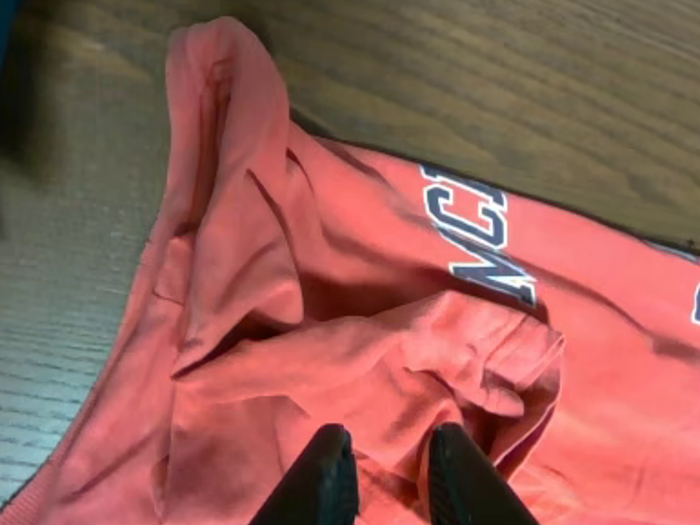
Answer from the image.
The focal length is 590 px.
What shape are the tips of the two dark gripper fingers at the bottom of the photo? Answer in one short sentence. They are narrow and blocky, with blunt ends.
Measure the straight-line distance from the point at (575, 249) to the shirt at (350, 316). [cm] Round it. 13 centimetres
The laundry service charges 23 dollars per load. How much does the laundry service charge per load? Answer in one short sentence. It charges 23 dollars per load.
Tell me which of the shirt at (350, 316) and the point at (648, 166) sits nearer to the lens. The shirt at (350, 316)
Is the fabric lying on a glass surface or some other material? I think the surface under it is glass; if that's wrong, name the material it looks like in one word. Wood
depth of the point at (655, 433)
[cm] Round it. 30 centimetres
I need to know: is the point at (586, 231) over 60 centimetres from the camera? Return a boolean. False
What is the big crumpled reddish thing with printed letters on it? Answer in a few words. A piece of clothing
